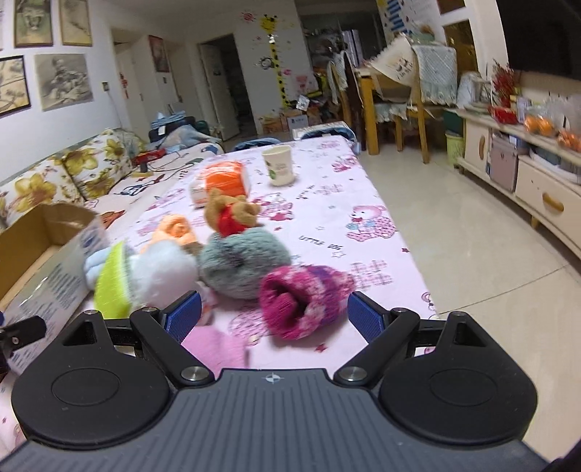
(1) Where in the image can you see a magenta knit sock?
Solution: (305,301)
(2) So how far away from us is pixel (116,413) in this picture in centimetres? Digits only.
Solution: 4.1
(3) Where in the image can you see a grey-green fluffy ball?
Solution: (243,265)
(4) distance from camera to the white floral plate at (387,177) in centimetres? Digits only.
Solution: Not in frame
